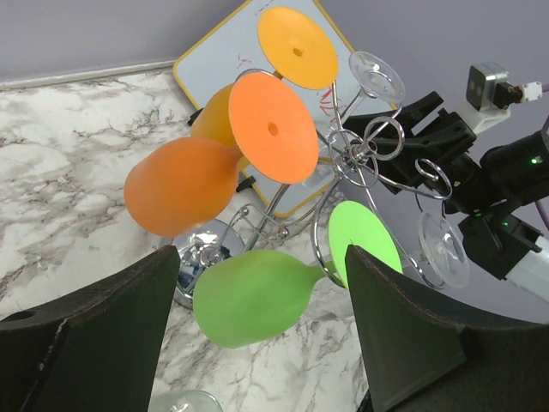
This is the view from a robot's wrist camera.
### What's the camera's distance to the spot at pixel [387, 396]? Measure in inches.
3.8in, roughly.

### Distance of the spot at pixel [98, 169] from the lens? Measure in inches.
Somewhere near 19.2in.

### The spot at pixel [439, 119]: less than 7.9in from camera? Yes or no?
No

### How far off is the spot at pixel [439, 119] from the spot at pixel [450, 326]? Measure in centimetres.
Straight line: 39.0cm.

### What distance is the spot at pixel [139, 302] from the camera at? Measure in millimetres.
106mm.

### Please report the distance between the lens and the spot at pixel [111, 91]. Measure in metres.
0.553m.

